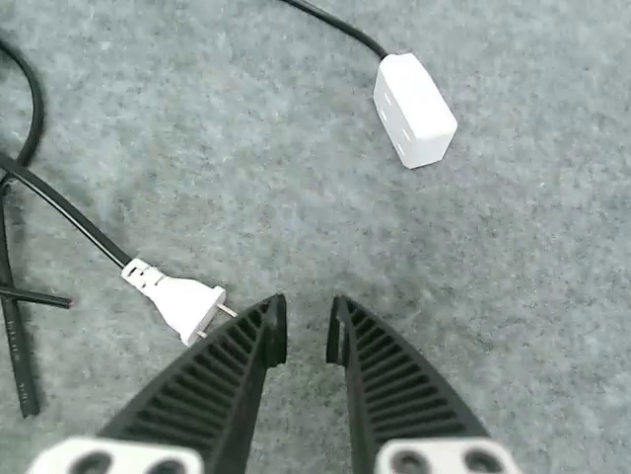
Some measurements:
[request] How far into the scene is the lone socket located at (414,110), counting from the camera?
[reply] 0.204 m
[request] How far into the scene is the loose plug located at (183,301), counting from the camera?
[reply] 0.173 m
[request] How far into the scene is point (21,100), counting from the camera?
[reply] 0.198 m
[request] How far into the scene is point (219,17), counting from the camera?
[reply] 0.233 m
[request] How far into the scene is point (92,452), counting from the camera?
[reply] 0.072 m
